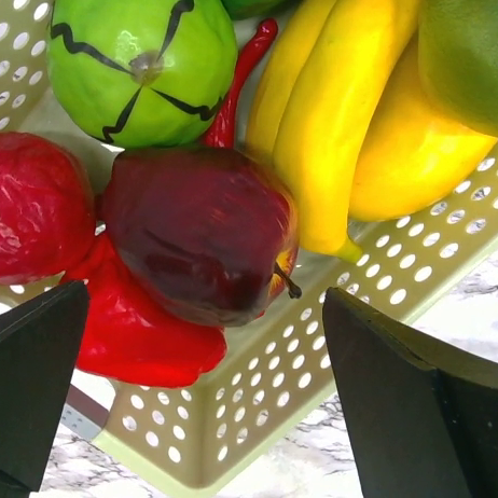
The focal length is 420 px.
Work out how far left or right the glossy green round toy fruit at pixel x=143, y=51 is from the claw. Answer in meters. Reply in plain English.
The left/right gap between the gripper fingers and the glossy green round toy fruit at pixel x=143, y=51 measures 0.021m to the left.

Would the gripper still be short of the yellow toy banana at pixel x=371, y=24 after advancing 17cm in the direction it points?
No

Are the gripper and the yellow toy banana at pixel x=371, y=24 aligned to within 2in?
No

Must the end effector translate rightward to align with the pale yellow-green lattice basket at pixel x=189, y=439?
No

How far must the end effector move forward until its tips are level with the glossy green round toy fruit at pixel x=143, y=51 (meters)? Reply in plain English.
The approach-axis offset between the TCP and the glossy green round toy fruit at pixel x=143, y=51 is 0.069m.

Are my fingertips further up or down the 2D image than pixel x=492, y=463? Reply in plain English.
In the 2D image, the fingertips appear further up.

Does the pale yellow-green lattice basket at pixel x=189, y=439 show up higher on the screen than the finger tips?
No.

